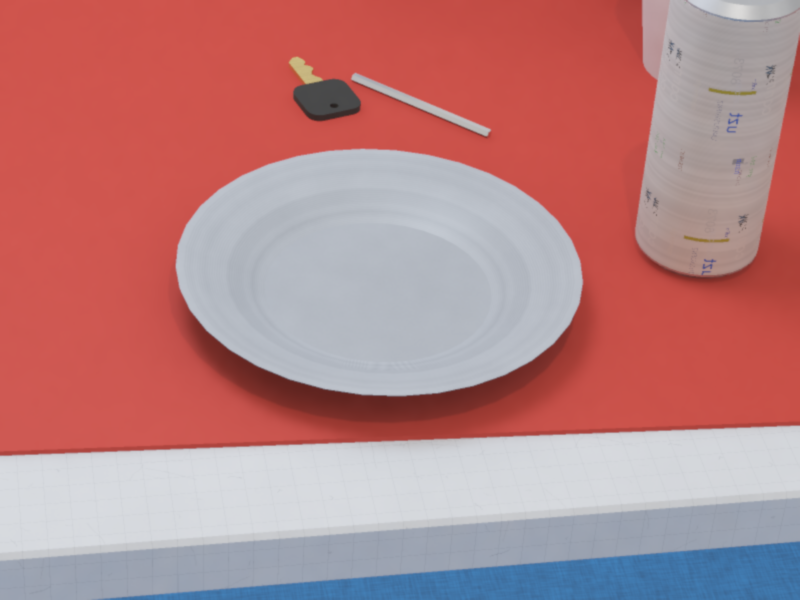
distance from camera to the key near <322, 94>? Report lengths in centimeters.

From the look of it, the key near <322, 94> is 106.1 centimeters from the camera.

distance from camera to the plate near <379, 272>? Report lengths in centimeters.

From the look of it, the plate near <379, 272> is 95.5 centimeters from the camera.

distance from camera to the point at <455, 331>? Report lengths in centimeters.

From the look of it, the point at <455, 331> is 92.7 centimeters from the camera.

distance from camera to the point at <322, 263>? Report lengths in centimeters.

From the look of it, the point at <322, 263> is 95.8 centimeters from the camera.

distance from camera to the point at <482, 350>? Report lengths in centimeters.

From the look of it, the point at <482, 350> is 90.8 centimeters from the camera.

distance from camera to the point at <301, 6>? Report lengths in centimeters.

From the look of it, the point at <301, 6> is 113.0 centimeters from the camera.

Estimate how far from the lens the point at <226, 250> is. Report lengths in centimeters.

The point at <226, 250> appears at a camera distance of 94.8 centimeters.

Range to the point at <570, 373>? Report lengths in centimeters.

The camera sees the point at <570, 373> at a depth of 91.7 centimeters.

